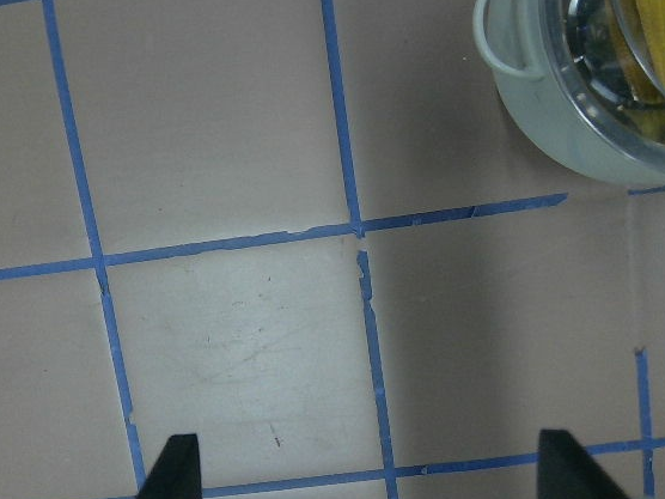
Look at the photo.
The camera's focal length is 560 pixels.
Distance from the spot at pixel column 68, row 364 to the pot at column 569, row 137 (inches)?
18.4
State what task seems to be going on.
Possibly handling a pot or its contents
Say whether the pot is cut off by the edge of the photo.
Yes, it is.
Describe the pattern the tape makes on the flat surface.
Strips of blue tape form a grid of rectangles on the pale surface.
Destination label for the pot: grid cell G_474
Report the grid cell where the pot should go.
The pot should go to grid cell G_474.
